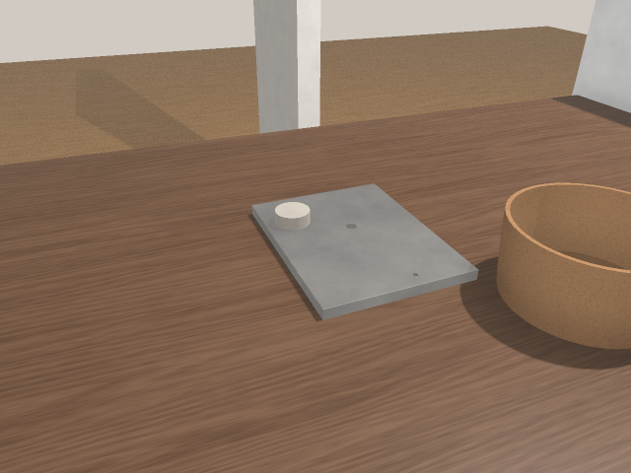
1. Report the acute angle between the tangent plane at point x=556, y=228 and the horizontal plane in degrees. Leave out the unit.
85
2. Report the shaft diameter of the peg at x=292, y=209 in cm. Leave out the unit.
4
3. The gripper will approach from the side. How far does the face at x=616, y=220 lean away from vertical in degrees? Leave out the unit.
3
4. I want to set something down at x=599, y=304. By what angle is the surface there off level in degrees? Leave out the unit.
86
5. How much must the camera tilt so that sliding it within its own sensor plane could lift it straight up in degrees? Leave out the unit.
30
